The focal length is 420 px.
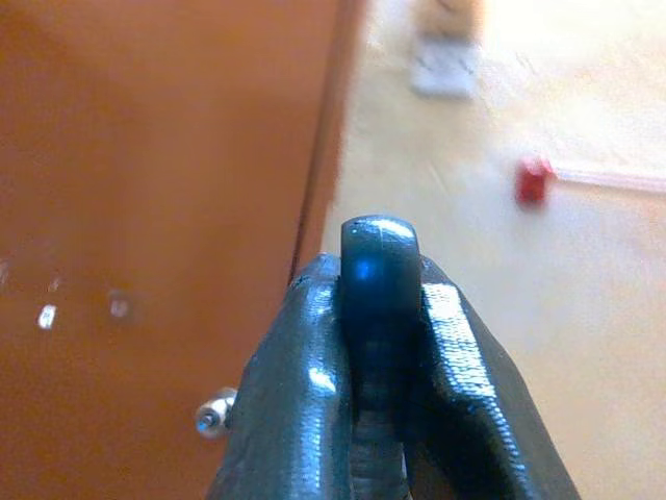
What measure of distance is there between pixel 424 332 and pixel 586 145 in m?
0.599

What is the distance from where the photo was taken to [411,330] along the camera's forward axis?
0.068 meters

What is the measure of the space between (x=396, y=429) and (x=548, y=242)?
52.8 centimetres

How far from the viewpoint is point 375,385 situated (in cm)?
6.9

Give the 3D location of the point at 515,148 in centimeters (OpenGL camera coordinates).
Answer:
(24.4, 12.9, -56.5)

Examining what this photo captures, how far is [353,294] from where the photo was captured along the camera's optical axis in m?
0.068

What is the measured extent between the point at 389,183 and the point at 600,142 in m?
0.281

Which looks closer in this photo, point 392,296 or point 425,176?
point 392,296

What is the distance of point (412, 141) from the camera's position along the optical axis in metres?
0.589

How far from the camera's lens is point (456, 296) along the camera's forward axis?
0.240 feet

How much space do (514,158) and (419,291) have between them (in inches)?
21.90

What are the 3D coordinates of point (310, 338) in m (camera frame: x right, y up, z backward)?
(-0.003, -0.014, -0.062)

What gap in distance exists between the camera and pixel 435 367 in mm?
61

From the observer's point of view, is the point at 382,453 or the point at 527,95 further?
the point at 527,95

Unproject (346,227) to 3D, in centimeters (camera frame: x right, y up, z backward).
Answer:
(0.2, 0.3, -7.5)

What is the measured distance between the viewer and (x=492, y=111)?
58.3cm

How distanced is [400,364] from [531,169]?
21.61 inches

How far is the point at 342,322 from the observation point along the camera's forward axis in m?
0.068

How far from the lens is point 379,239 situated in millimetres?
71

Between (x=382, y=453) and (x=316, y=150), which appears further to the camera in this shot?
(x=316, y=150)
